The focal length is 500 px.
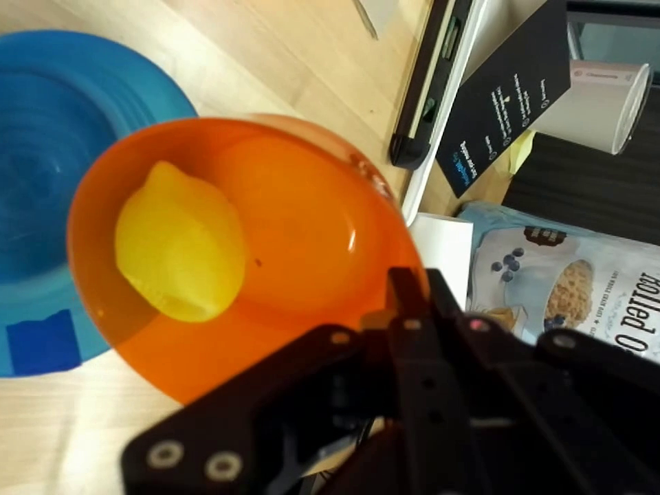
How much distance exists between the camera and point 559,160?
85.1cm

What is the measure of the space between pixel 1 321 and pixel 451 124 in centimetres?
39.4

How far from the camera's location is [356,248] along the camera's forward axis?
0.192m

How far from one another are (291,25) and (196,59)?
0.068 m

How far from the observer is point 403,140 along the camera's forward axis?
0.411 metres

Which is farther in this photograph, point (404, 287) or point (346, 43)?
point (346, 43)

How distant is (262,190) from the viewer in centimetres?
18.5

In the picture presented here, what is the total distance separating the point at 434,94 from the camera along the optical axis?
42.0cm

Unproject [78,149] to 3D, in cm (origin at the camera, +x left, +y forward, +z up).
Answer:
(10.4, 20.8, 4.0)

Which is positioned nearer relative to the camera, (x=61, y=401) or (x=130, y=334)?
(x=130, y=334)

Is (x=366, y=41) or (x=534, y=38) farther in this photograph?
(x=534, y=38)

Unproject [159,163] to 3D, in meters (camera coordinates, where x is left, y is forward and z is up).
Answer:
(0.057, 0.169, 0.028)

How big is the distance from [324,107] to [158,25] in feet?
0.432

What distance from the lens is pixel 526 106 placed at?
1.786 ft

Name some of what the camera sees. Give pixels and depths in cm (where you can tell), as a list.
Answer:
- lemon [183,247]
- orange bowl [306,212]: 18.8 cm

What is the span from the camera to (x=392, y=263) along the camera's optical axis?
0.608ft

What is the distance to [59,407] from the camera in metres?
0.249
